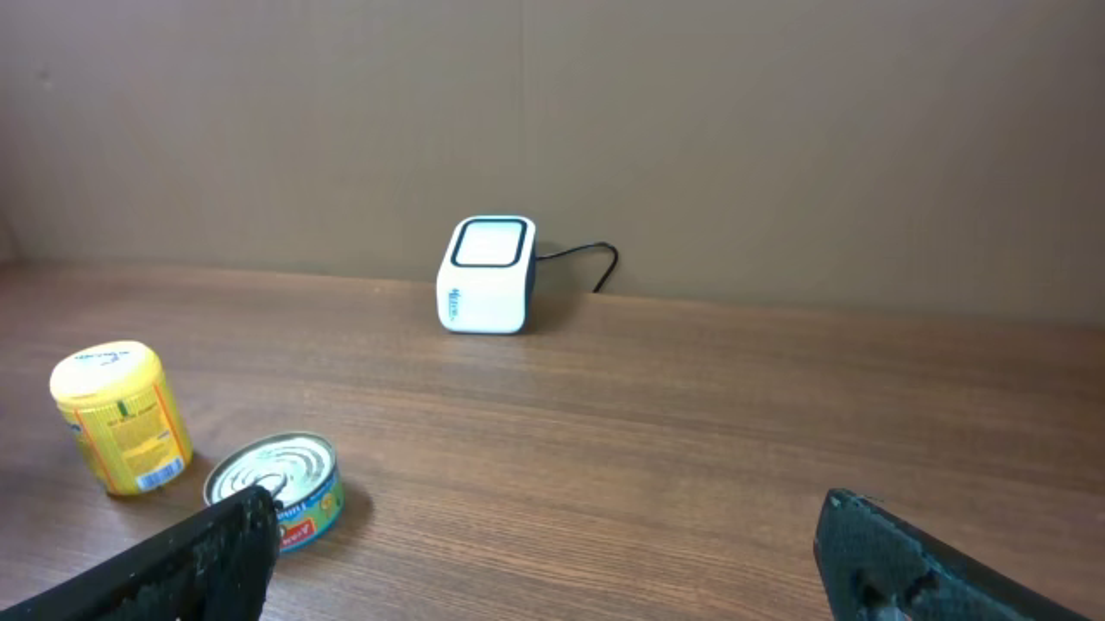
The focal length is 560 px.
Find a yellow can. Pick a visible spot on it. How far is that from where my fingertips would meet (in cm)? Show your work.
Where the fingertips would meet: pixel (546, 514), depth ≈ 9.5 cm
Yellow can: pixel (119, 416), depth ≈ 34.1 cm
Forward = object depth − fingertip depth = 34.1 − 9.5 = 24.6 cm
Right of the fingertips ≈ -26.2 cm
Down from the fingertips ≈ 3.2 cm
Distance = √(forward² + right² + down²) = √(24.6² + (-26.2)² + 3.2²) = 36.1 cm
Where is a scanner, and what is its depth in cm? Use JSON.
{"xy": [489, 273], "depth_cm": 54.7}
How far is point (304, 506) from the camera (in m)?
0.32
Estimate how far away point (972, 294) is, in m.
0.56
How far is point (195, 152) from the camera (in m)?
0.72
